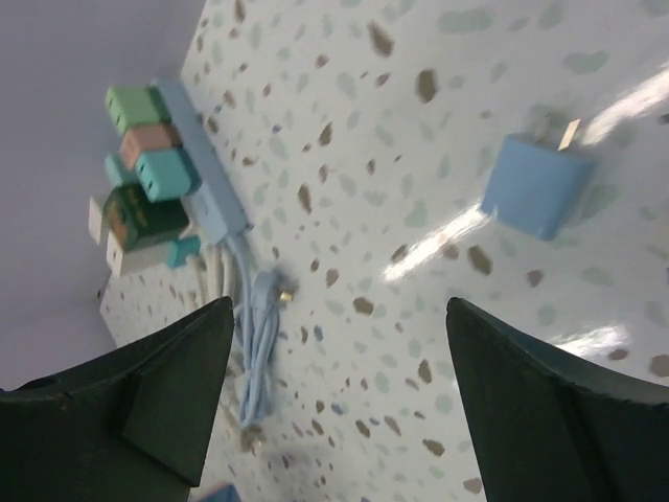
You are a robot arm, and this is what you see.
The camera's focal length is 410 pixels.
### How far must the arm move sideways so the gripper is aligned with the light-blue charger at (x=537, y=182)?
9.5cm right.

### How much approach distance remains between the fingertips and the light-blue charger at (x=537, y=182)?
7.1cm.

